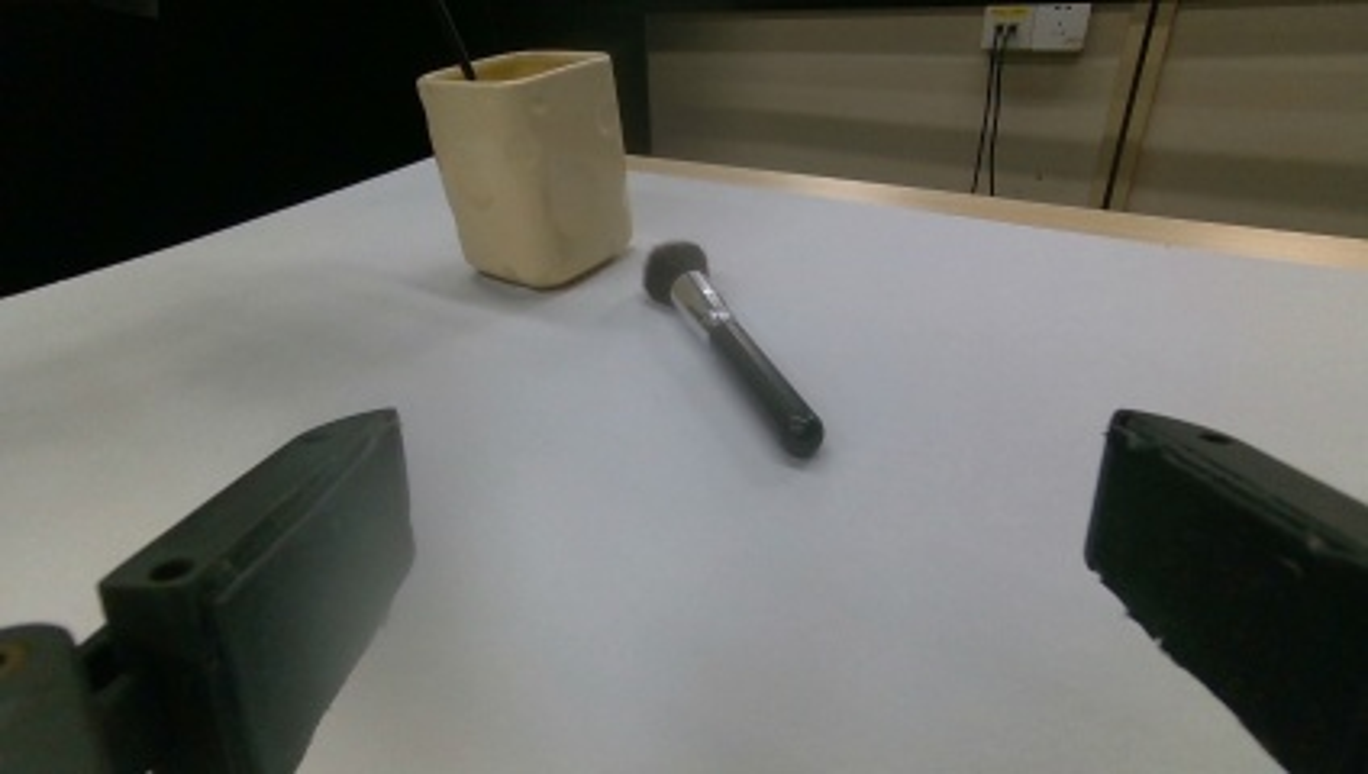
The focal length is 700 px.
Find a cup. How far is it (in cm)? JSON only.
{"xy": [524, 162], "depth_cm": 34.2}
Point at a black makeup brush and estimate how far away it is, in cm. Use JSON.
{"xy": [734, 346], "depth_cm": 28.8}
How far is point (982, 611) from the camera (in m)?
0.19
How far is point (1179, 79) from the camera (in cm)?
119.7
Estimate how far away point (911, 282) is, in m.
0.35
